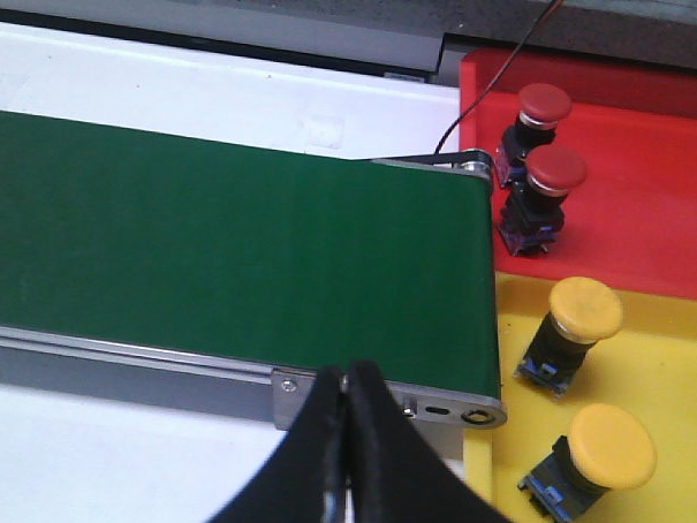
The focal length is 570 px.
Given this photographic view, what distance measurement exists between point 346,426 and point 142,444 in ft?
0.857

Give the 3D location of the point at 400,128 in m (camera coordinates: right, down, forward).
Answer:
(0.045, -0.116, 0.492)

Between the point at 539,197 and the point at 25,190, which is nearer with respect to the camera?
the point at 25,190

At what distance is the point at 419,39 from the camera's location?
0.504 metres

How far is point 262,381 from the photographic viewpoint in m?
0.279

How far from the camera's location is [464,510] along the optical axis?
0.215 feet

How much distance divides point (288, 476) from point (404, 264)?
24.4cm

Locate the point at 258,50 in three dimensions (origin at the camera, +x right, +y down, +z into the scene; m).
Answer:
(-0.085, -0.200, 0.536)

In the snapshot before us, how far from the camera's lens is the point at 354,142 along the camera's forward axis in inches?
18.80

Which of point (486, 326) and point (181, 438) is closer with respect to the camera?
point (486, 326)

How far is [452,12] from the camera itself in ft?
1.524

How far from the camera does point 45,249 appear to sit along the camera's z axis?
0.989 ft

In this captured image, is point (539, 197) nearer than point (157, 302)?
No

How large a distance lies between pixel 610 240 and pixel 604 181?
0.063m

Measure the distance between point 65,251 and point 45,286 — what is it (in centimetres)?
2.3

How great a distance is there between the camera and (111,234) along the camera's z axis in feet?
1.019

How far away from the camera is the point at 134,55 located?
1.728 feet
